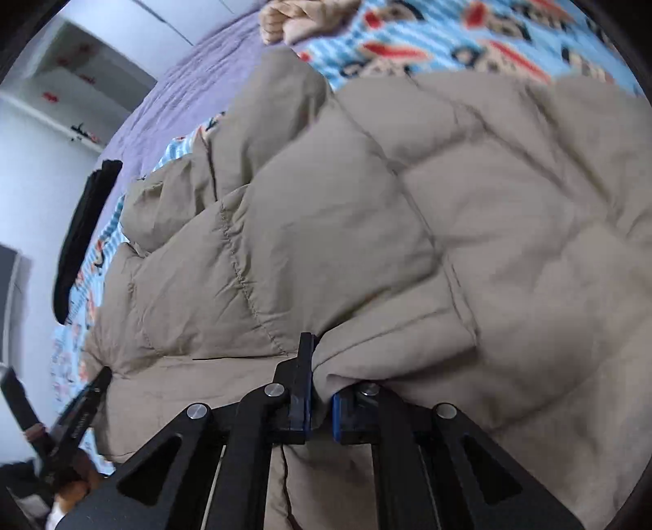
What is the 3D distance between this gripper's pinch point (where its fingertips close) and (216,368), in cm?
6.4

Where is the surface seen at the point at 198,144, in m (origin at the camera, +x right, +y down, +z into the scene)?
(-0.102, -0.113, 0.173)

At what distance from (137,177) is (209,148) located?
0.346 m

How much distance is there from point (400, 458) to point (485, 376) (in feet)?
0.167

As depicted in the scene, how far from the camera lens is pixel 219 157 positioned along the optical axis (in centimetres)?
15.4

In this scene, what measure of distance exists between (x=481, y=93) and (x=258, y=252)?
0.167 metres

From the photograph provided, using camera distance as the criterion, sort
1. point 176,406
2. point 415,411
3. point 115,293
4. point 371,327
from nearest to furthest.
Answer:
point 415,411
point 371,327
point 176,406
point 115,293

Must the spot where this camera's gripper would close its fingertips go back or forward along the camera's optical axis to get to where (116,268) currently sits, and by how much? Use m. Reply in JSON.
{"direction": "forward", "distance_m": 0.055}

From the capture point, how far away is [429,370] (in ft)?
0.265

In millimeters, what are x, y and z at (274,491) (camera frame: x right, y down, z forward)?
(-24, 116, 98)

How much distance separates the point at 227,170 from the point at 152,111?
776mm

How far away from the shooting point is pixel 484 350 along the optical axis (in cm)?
7.6

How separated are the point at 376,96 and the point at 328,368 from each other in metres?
0.155

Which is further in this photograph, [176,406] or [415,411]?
[176,406]

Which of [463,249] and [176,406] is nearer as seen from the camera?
[463,249]

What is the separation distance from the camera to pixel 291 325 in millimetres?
114

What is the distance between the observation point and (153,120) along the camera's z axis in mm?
442

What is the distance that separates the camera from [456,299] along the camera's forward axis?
86 millimetres

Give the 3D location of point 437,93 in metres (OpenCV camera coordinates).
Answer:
(0.074, -0.116, 0.112)

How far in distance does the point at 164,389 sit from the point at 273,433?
11.9 centimetres

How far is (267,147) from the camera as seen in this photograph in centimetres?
14.4

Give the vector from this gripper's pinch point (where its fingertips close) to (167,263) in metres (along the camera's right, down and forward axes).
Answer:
(-0.105, -0.047, 0.020)

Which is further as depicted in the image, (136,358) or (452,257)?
(136,358)

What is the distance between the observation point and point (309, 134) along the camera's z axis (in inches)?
5.18

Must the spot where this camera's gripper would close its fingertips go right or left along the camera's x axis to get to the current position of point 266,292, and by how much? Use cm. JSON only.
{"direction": "left", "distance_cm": 2.6}

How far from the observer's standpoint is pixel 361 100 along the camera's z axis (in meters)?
0.127

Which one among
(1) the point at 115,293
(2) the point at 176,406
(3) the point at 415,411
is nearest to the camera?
(3) the point at 415,411
